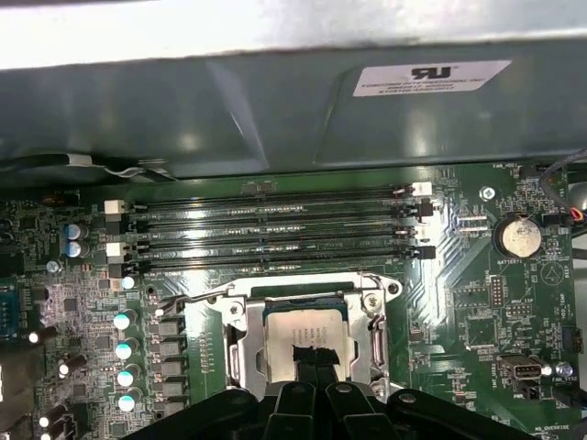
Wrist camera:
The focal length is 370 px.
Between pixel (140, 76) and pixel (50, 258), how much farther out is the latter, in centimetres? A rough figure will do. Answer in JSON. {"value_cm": 12}
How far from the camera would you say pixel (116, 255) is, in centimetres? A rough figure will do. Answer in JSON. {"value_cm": 17}
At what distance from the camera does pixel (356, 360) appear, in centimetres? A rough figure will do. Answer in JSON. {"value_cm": 18}
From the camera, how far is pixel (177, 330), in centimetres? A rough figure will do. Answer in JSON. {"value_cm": 18}
